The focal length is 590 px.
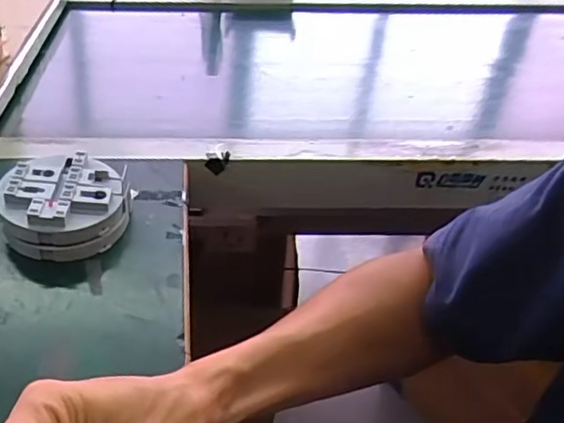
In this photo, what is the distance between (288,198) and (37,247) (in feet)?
0.884

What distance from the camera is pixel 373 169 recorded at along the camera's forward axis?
0.608m

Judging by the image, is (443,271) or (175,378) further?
(443,271)

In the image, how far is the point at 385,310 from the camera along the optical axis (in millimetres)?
374

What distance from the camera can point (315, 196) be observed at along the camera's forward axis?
2.024 feet

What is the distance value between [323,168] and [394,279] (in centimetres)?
22.4

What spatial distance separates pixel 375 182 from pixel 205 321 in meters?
0.329

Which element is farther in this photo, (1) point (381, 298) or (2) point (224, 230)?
(2) point (224, 230)

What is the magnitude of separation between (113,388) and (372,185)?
416mm

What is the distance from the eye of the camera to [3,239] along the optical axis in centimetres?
45.0

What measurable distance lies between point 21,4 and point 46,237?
54.5cm

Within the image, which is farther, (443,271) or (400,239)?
(400,239)

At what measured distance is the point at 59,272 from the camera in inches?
17.17

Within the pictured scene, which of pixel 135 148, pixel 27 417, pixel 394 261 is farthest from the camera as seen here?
pixel 135 148

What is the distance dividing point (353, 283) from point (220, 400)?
0.133m

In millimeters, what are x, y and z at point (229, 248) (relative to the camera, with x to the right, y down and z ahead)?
(-81, 57, 881)

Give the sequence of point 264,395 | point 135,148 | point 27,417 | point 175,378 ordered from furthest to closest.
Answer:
1. point 135,148
2. point 264,395
3. point 175,378
4. point 27,417

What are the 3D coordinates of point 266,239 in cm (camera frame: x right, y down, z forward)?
(-2.6, 4.4, 90.0)

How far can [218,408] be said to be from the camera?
0.287 metres

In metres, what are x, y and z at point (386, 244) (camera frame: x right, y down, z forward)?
(0.156, 0.055, 0.944)

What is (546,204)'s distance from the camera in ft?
1.103

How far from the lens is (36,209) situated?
1.393ft

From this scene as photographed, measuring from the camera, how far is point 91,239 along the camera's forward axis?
44.4 centimetres
